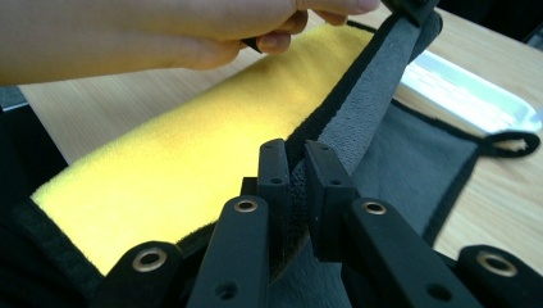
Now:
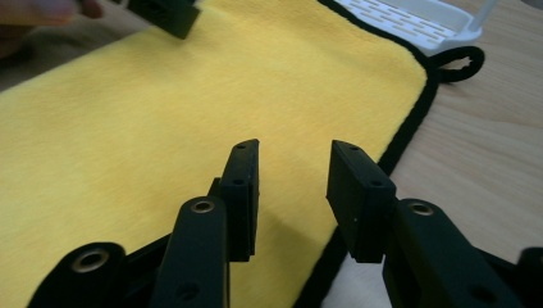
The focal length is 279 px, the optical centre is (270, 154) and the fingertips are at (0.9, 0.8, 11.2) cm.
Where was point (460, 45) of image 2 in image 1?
[520, 133]
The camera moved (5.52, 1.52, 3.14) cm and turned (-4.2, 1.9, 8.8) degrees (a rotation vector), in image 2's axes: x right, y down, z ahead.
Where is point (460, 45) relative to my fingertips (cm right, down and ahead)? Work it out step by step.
In image 1: (520, 133)
Lens distortion: small
Corrected for the turn = (520, 133) rotated by (4.2, -1.9, -8.8) degrees = (499, 76)
Parallax in x = 499 - 460 = 39 px
Pixels from centre = 499 - 270 = 229 px
Depth = (focal length * move right - pixels from centre * move ahead) / parallax = (279 * 5.52 - 229 * 3.14) / 39 = (1540.08 - 719.06) / 39 = 821.02 / 39 = 21.1 cm
Right of the camera: about 14.6 cm
Down from the camera: about -8.4 cm
From the fingertips = (right, down, depth) - fingertips = (14.6, -8.4, 21.1) - (0.9, 0.8, 11.2) = (13.7, -9.2, 9.9) cm
Between the fingers? no
